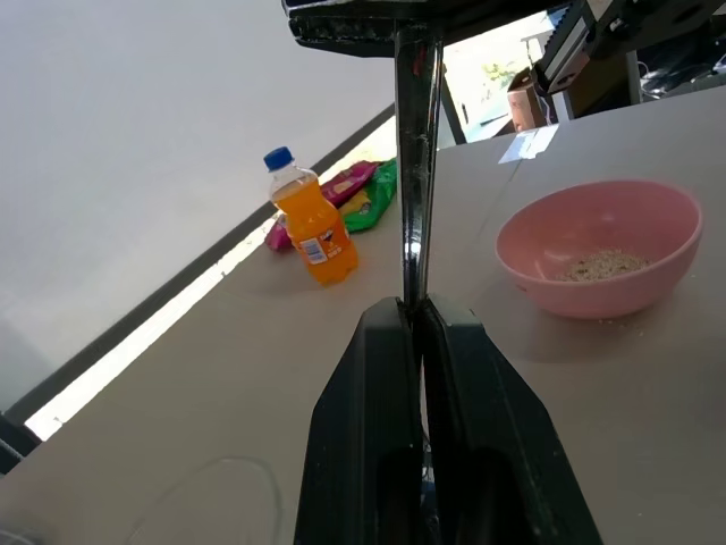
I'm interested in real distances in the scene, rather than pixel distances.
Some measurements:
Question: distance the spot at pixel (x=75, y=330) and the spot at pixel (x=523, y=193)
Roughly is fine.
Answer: 70 cm

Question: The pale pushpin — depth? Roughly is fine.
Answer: no pale pushpin in view

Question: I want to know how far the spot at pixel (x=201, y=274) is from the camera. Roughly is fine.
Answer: 89 cm

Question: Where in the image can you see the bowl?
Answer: (x=652, y=223)

